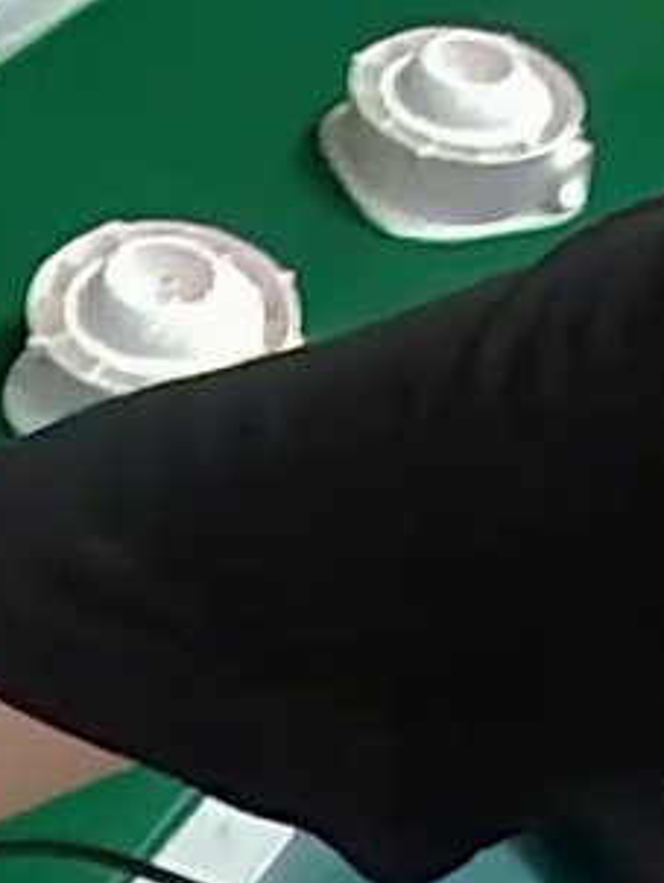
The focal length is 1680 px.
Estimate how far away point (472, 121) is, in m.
0.944
